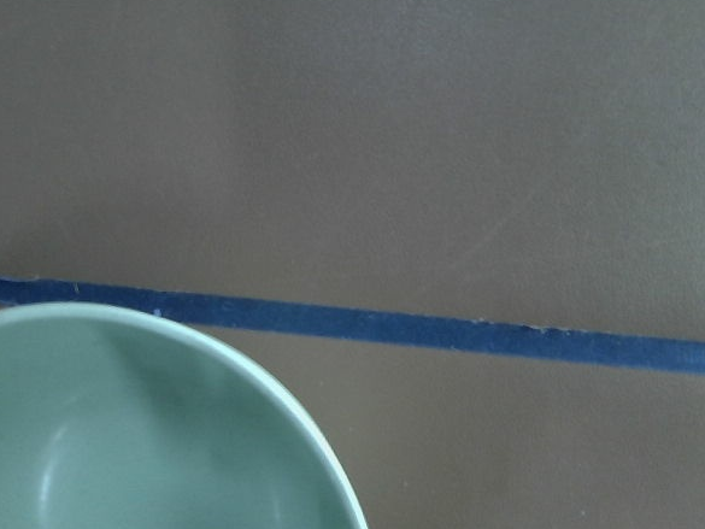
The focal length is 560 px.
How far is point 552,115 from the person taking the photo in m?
0.171

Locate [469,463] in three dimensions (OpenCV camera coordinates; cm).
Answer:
(3.6, 6.1, 17.3)

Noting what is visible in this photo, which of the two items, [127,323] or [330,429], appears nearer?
[127,323]

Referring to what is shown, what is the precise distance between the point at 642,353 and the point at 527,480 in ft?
0.172

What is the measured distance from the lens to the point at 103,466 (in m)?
0.167

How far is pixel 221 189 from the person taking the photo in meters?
0.173

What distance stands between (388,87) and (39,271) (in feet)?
0.408

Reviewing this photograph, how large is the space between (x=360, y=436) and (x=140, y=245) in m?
0.091

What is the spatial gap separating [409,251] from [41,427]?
0.395ft

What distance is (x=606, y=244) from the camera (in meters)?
0.171

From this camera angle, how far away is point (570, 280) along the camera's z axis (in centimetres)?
17.1

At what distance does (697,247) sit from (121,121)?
0.596 feet

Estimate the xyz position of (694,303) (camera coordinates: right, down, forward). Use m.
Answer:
(0.104, 0.012, 0.171)

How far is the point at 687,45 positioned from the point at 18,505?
24.3 centimetres

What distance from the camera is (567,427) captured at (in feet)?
0.565

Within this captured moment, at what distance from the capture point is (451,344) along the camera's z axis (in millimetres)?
173

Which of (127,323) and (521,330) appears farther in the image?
(521,330)

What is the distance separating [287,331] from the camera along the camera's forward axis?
174 millimetres

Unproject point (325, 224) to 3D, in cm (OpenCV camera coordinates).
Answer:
(-0.8, -1.2, 17.3)

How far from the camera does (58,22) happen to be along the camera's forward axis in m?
0.174

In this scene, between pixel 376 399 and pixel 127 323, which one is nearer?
pixel 127 323
